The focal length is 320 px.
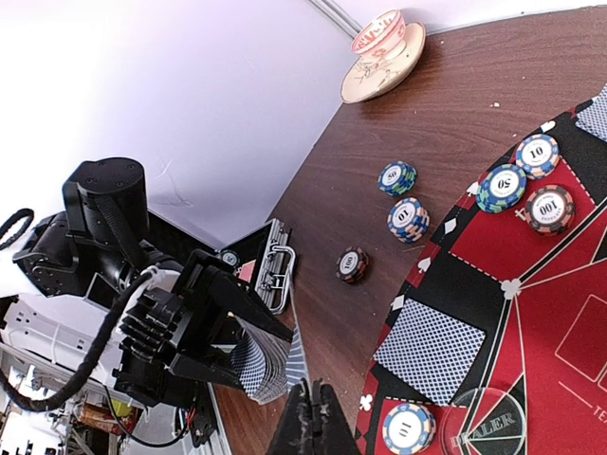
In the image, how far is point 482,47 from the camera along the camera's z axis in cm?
34.4

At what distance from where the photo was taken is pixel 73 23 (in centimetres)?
40.8

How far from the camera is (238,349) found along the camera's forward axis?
247 millimetres

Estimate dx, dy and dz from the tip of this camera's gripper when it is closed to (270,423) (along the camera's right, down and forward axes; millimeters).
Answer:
(-45, 175, 231)

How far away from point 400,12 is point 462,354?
57.4 cm

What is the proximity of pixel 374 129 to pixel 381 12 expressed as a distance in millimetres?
290

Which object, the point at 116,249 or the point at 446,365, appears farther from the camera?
the point at 116,249

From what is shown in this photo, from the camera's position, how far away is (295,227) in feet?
1.658

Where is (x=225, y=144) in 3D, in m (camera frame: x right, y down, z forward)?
(-0.162, -0.158, 0.604)

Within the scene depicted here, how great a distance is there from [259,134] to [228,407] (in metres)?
0.497

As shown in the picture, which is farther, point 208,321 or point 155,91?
point 155,91

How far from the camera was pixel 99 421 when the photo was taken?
2.230 feet

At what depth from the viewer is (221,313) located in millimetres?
265

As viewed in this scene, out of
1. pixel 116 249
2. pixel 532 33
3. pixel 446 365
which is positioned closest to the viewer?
pixel 446 365

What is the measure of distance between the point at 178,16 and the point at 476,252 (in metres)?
0.623

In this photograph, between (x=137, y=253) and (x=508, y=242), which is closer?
(x=508, y=242)

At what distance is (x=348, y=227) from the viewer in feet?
1.305

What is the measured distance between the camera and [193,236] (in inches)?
23.97

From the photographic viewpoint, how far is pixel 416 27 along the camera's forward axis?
0.461m

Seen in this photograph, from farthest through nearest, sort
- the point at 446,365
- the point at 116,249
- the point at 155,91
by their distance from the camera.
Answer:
the point at 155,91
the point at 116,249
the point at 446,365

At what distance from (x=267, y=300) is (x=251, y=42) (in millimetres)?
487

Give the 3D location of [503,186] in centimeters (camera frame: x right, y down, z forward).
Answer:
(15.9, -3.2, 22.8)

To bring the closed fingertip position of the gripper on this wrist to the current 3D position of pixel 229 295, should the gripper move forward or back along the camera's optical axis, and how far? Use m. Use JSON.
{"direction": "forward", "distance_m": 0.133}

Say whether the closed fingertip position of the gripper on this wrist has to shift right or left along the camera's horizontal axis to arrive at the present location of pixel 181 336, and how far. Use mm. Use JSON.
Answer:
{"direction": "left", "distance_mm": 96}

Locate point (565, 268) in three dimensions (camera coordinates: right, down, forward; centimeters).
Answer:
(17.6, 3.0, 17.0)

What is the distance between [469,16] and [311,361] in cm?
55.1

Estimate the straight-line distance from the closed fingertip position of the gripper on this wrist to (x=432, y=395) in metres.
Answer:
0.157
